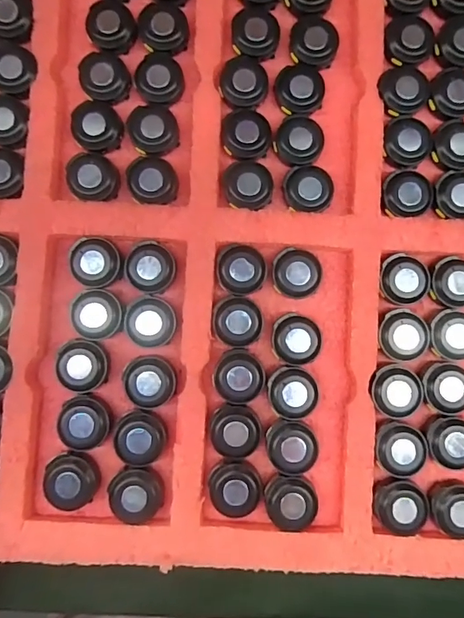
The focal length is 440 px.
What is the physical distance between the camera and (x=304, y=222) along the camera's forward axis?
0.836ft

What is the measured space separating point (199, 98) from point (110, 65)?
0.185 ft

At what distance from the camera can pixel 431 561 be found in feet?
0.84

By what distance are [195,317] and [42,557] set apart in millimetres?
155

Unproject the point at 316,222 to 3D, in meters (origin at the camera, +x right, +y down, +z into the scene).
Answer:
(0.050, -0.052, 0.255)

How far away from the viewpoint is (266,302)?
26.8 centimetres

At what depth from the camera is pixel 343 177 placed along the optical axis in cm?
26.6

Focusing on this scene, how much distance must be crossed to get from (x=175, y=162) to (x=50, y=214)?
0.262 feet

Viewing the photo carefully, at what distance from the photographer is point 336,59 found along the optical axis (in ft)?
0.86

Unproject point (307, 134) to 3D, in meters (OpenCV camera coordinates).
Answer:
(0.045, -0.106, 0.254)

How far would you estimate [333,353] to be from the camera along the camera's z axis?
26.8 cm

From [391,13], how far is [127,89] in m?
0.17

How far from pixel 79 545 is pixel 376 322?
0.21 metres

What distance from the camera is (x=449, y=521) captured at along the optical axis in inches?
10.12

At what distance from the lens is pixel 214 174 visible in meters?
0.25

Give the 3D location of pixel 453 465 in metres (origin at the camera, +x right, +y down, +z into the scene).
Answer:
(0.127, 0.088, 0.256)

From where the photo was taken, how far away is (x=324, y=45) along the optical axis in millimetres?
252

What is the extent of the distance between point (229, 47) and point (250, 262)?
0.447 feet
